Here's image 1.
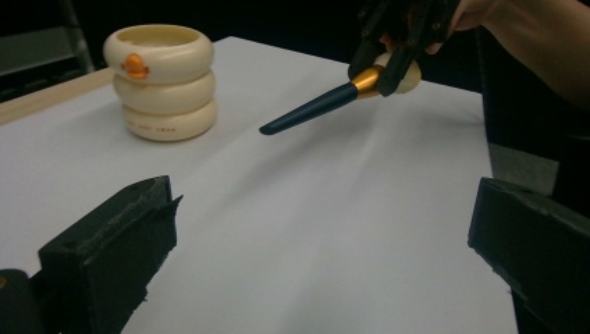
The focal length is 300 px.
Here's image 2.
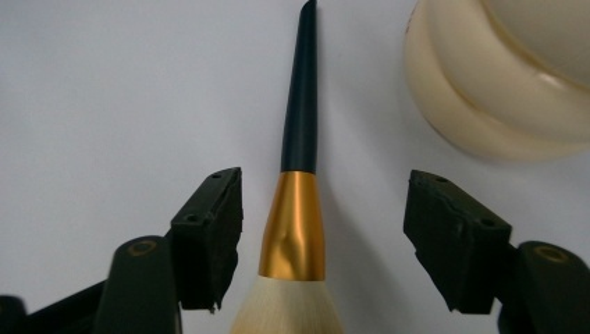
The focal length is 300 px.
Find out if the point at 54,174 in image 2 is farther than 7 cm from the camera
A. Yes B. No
A
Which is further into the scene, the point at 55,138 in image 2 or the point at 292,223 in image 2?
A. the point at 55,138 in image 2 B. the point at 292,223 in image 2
A
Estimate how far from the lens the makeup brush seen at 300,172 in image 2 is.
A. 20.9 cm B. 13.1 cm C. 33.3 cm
B
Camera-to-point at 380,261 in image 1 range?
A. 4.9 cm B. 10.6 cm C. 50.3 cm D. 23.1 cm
D
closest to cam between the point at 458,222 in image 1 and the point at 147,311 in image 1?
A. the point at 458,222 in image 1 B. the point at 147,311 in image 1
B
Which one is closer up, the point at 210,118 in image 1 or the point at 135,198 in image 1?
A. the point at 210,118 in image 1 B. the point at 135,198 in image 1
B
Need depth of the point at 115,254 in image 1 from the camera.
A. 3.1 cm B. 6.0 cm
B
